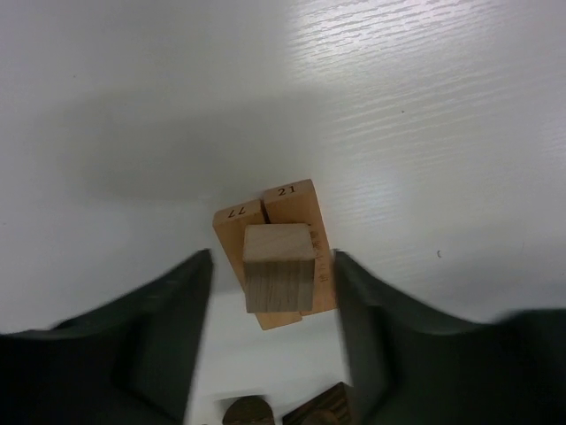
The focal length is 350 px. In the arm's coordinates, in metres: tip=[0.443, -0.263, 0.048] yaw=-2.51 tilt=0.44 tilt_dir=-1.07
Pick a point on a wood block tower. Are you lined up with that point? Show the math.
Wood block tower: at (279, 257)
Going straight down, the gripper lands at: (270, 256)
Offset right in the picture ≈ 0.004 m
Offset up in the picture ≈ 0.005 m
Picture right, in the arm's axes = (cos(yaw), sin(yaw)) = (cos(-2.51), sin(-2.51)) = (-0.807, -0.590)
Picture up, in the arm's axes = (-sin(yaw), cos(yaw)) = (0.590, -0.807)
Move = offset right * picture right + offset up * picture up = 0.004 * (-0.807, -0.590) + 0.005 * (0.590, -0.807) = (0.000, -0.006) m
Target = tip + move = (0.443, -0.263) + (0.000, -0.006) = (0.443, -0.269) m
Distance to move = sqrt(0.000^2 + (-0.006)^2) = 0.006 m
Lined up (within 0.02 m)? 0.006 < 0.02, so yes
